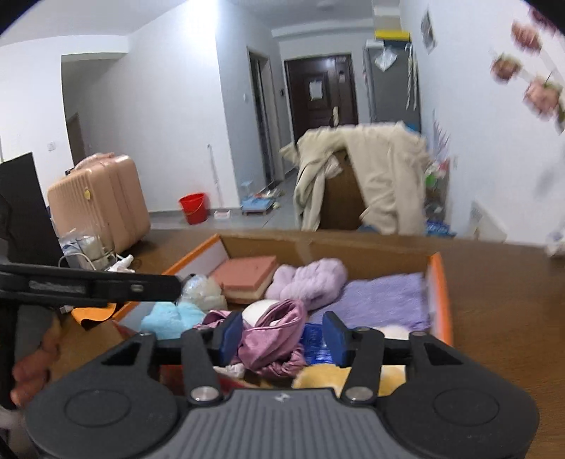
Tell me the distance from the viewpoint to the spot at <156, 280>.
about 14 cm
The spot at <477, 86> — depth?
about 80 cm
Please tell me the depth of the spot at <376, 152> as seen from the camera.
about 89 cm
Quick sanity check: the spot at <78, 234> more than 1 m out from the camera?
no
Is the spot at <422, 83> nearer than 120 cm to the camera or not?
no
